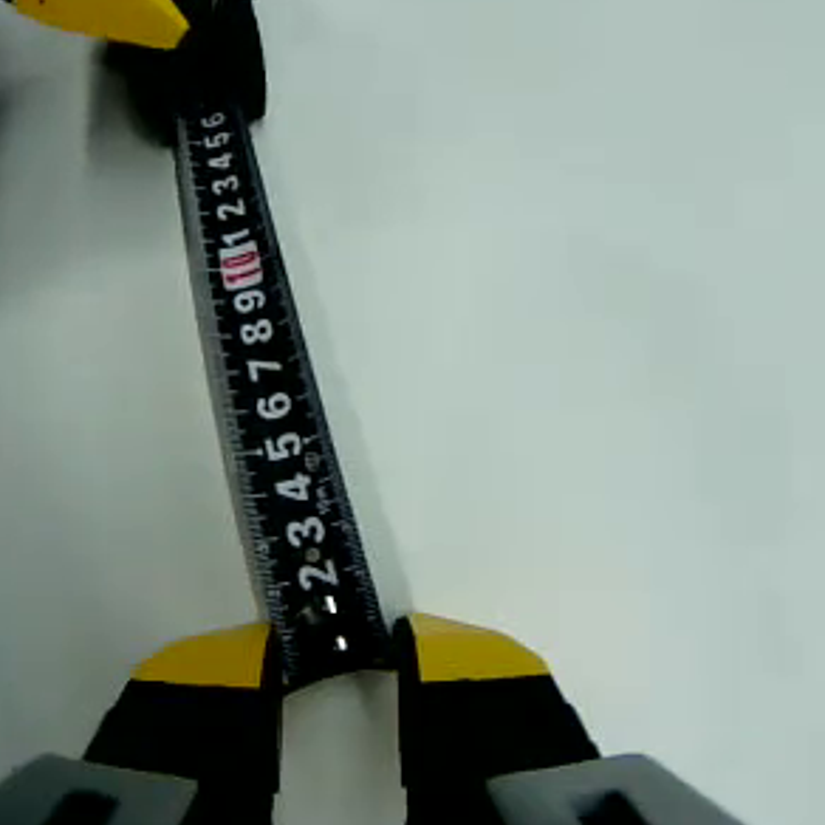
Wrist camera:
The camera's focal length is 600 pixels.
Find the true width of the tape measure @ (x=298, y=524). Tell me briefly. Measured across, the tape measure @ (x=298, y=524) comes to 2.3 centimeters.
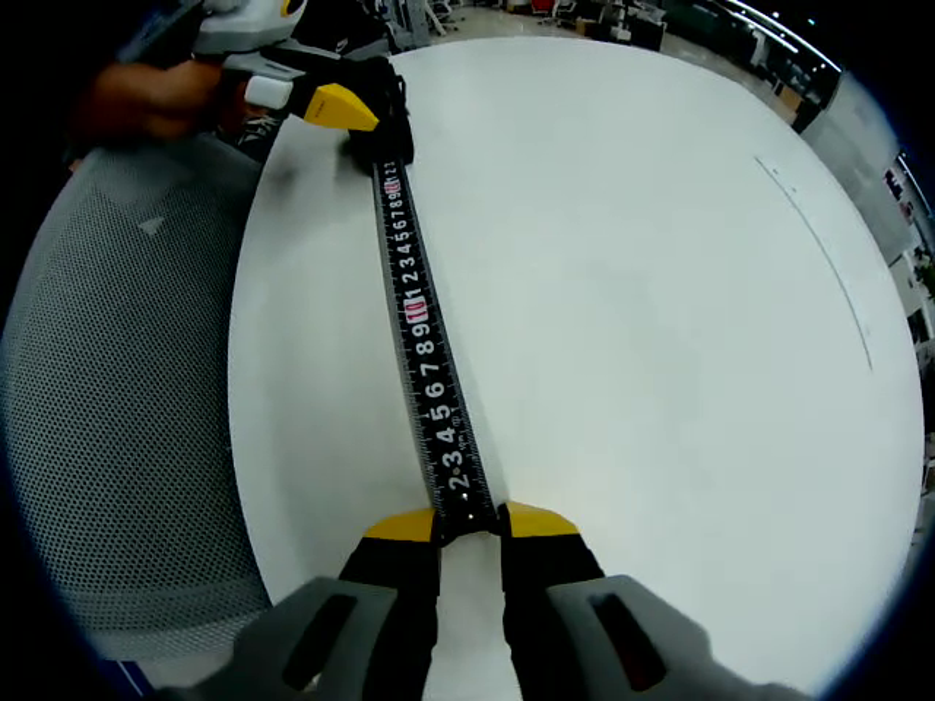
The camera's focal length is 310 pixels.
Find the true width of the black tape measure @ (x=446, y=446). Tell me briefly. Measured across, the black tape measure @ (x=446, y=446) comes to 2.4 centimeters.
